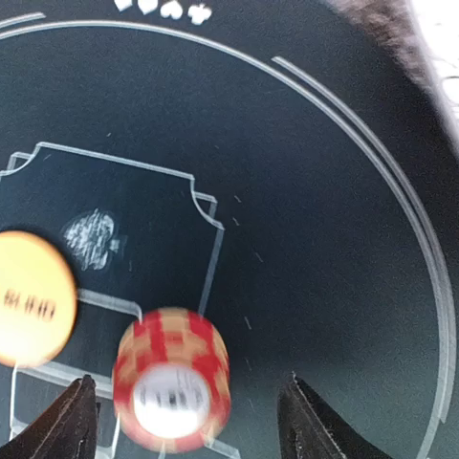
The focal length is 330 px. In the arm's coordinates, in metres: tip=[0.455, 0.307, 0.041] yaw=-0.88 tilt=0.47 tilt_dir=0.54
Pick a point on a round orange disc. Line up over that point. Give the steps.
Round orange disc: at (16, 284)
Spot straight below the gripper: (187, 389)
Offset right in the image ≈ -0.061 m
Offset up in the image ≈ 0.033 m
Image right, in the arm's axes = (cos(yaw), sin(yaw)) = (cos(-0.88), sin(-0.88)) = (0.637, -0.771)
Image up, in the arm's axes = (-sin(yaw), cos(yaw)) = (0.771, 0.637)
Move = offset right × image right + offset up × image up = -0.061 × (0.637, -0.771) + 0.033 × (0.771, 0.637) = (-0.013, 0.068) m
Target = tip + move = (0.455, 0.307) + (-0.013, 0.068) = (0.442, 0.375) m
Length of the move = √((-0.013)² + 0.068²) = 0.069 m
Already lined up (within 0.02 m)? 0.069 ≥ 0.02, so no
